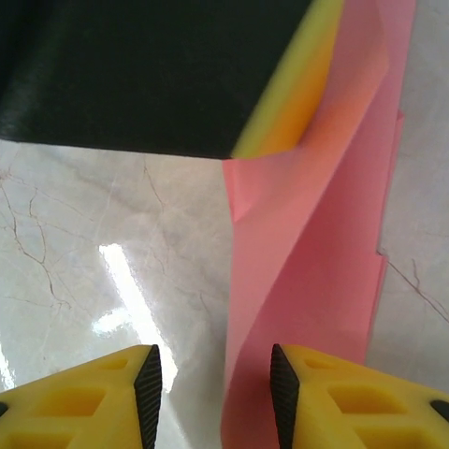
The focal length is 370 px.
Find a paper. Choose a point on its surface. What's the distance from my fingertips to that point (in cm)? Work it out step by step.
Where the fingertips would meet: at (215, 364), depth ≈ 9.3 cm
Paper: at (309, 203), depth ≈ 10.4 cm
Forward = object depth - fingertip depth = 10.4 - 9.3 = 1.1 cm
Right of the fingertips ≈ 2.7 cm
Down from the fingertips ≈ -4.1 cm
Total distance = √(forward² + right² + down²) = √(1.1² + 2.7² + (-4.1)²) = 5.0 cm
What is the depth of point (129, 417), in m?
0.065
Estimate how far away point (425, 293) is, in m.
0.095
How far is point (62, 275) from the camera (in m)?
0.128
